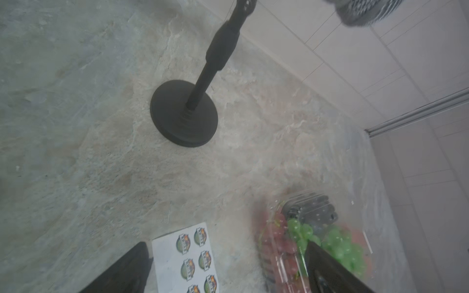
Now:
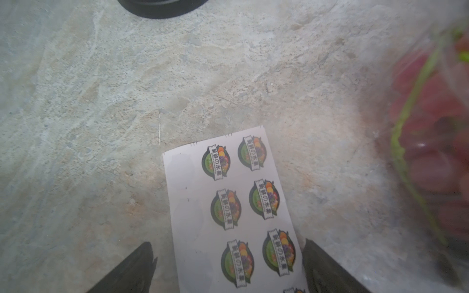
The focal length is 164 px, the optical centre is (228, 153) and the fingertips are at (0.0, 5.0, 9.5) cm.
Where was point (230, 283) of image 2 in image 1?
out of view
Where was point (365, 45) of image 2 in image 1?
[257, 192]
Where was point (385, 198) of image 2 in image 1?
[254, 259]
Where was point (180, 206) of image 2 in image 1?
[163, 273]
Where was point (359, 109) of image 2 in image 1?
[251, 220]
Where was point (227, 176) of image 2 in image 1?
[188, 251]
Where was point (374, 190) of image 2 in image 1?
[251, 255]
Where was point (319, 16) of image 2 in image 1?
[245, 173]
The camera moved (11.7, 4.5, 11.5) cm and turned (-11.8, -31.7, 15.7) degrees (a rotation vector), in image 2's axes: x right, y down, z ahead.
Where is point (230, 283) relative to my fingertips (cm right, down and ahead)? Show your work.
In image 1: out of view, so can't triangulate
Estimated depth ≈ 9.4 cm
Right of the camera ≈ 0.1 cm
Down from the camera ≈ 7.0 cm
Offset = (right, down, depth) - fingertips = (0.1, 7.0, 9.4) - (0.0, 5.0, 9.5) = (0.1, 2.0, -0.1) cm
Would closing now pinch that exact spot? maybe
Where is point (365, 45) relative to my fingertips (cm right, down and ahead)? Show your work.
In image 1: (257, 192)
Lens distortion: small, but non-square pixels can throw off triangulation
Estimated depth ≈ 11.9 cm
Right of the camera ≈ 10.0 cm
Down from the camera ≈ -7.4 cm
Offset = (right, down, depth) - fingertips = (10.0, -7.4, 11.9) - (0.0, 5.0, 9.5) = (10.0, -12.4, 2.4) cm
Would closing now pinch that exact spot? no
